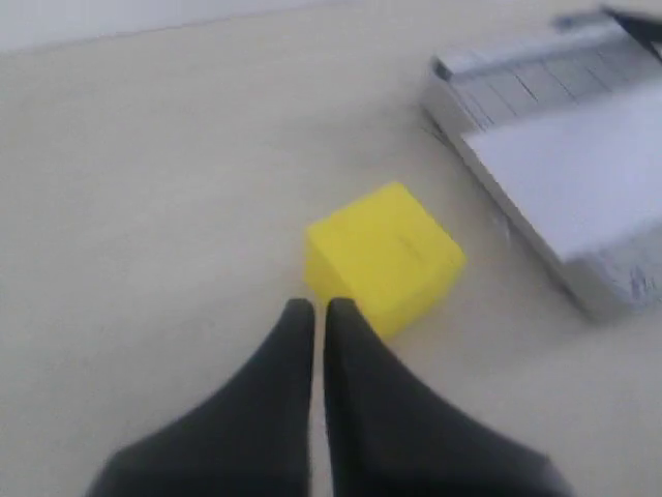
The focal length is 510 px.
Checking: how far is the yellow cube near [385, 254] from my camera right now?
Estimated at 264 millimetres.
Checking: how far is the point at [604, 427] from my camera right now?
Estimated at 270 millimetres.
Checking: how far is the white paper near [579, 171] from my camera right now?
Estimated at 326 millimetres.
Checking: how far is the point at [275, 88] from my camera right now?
Estimated at 422 millimetres.
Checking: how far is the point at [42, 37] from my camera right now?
Estimated at 420 millimetres.
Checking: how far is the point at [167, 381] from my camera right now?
Estimated at 286 millimetres.
